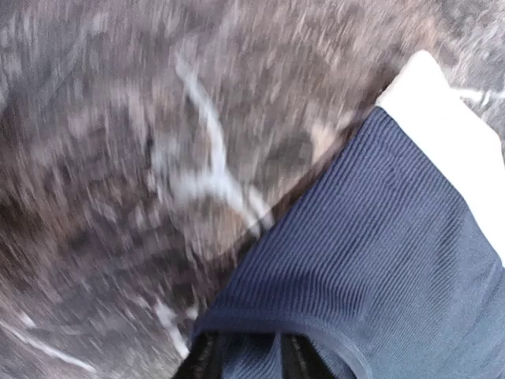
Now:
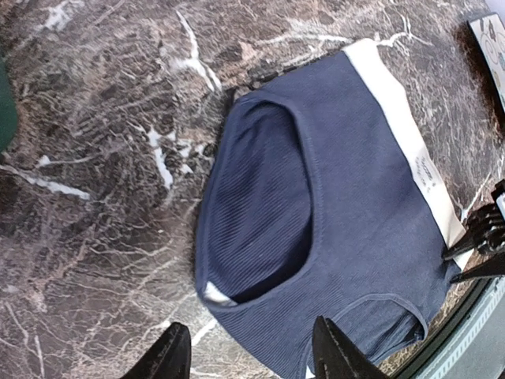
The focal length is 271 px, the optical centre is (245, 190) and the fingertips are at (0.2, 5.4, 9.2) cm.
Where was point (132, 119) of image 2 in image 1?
[126, 290]
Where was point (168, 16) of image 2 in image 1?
[160, 79]
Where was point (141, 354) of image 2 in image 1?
out of view
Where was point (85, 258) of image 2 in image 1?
out of view
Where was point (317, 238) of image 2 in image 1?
out of view
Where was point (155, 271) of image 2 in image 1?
out of view
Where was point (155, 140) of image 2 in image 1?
[169, 321]
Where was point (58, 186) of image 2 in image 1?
[56, 353]
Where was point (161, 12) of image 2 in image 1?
[145, 72]
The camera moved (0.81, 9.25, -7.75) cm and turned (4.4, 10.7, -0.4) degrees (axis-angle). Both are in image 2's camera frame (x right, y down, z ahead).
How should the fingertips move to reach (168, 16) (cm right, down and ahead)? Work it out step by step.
Same point in image 1: (160, 79)
Lens distortion: too large to triangulate
Depth by eye ~ 16.3 cm
Right of the camera ~ -5.6 cm
Down from the camera ~ -12.6 cm
Offset = (right, down, depth) - fingertips = (-5.6, -12.6, 16.3) - (0.2, 5.4, 9.2) = (-5.8, -18.0, 7.1) cm
Would the fingertips close on that exact spot? no
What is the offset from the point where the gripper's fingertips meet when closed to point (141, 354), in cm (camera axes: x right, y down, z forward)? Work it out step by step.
Same point in image 1: out of view, so can't triangulate
Depth by eye ~ 16.4 cm
Right of the camera ~ -7.6 cm
Down from the camera ~ 12.0 cm
Offset = (right, down, depth) - fingertips = (-7.6, 12.0, 16.4) - (0.2, 5.4, 9.2) = (-7.8, 6.6, 7.2) cm
Would the fingertips close on that exact spot? no
